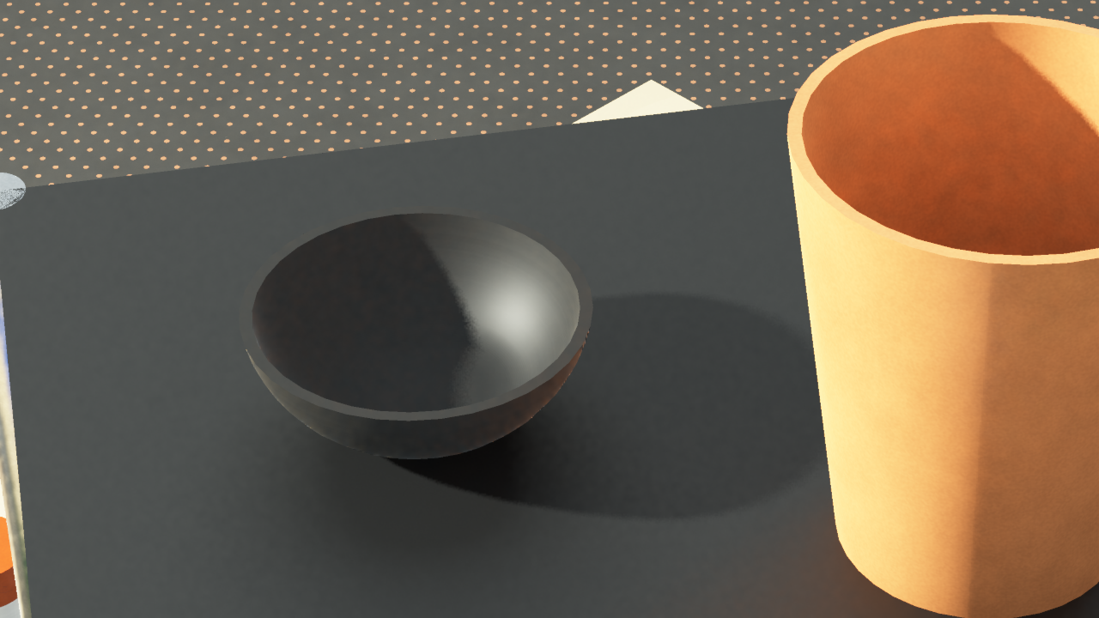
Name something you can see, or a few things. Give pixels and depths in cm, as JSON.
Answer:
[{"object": "cup", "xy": [956, 333], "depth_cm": 68.8}]

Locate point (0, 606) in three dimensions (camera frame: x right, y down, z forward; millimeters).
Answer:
(-167, 90, 1043)

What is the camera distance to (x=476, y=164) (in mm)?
888

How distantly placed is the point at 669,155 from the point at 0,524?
11.01 inches

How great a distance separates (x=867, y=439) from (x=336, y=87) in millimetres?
2059

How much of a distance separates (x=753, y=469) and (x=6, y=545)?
1.102ft

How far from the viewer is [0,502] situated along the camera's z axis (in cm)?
128.3

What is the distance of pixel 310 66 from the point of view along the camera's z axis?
9.136ft

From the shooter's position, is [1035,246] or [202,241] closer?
[1035,246]

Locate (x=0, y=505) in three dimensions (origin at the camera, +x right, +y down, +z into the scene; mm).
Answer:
(-205, 73, 1281)

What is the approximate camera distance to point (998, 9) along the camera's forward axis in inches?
111.67

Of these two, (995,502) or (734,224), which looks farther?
(734,224)

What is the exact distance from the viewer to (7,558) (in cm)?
104.2

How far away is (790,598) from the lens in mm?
753

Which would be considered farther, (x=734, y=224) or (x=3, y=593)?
(x=3, y=593)

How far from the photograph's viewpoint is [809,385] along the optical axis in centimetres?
81.3

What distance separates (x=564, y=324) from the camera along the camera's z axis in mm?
803

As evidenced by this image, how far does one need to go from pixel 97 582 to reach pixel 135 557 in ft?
0.04
